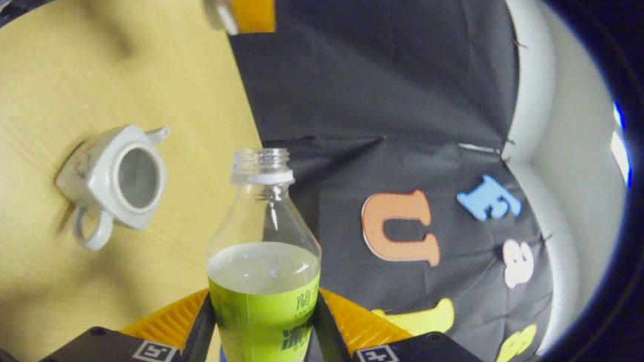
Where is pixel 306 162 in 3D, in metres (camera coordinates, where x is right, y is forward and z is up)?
(-0.068, 1.030, 0.092)

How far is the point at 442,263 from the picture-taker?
754 mm

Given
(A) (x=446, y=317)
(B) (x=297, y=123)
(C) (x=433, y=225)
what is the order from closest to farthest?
(A) (x=446, y=317)
(C) (x=433, y=225)
(B) (x=297, y=123)

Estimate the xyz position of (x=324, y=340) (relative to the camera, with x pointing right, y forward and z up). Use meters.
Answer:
(0.007, 0.094, -0.089)

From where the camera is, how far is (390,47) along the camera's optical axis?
33.99 inches

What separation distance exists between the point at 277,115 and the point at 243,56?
0.340 m

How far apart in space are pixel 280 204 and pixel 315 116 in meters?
1.006

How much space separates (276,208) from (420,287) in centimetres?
78.3

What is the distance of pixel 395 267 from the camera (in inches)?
28.49

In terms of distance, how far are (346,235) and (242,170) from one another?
71.7cm

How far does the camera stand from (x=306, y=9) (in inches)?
32.03

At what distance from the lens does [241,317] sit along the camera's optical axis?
3.48 inches

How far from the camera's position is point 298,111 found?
3.379ft

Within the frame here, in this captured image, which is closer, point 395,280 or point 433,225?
point 395,280

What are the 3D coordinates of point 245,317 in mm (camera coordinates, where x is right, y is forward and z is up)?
(-31, 88, -71)

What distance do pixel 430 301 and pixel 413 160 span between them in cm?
71.1

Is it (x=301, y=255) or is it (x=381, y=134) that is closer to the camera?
(x=301, y=255)

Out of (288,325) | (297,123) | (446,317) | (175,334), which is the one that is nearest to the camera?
(175,334)

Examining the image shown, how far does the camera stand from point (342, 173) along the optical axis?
0.973m

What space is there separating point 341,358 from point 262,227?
2.92 inches

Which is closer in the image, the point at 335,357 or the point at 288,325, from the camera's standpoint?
the point at 335,357

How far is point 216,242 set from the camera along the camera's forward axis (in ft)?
0.332

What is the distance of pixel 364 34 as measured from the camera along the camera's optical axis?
836 mm
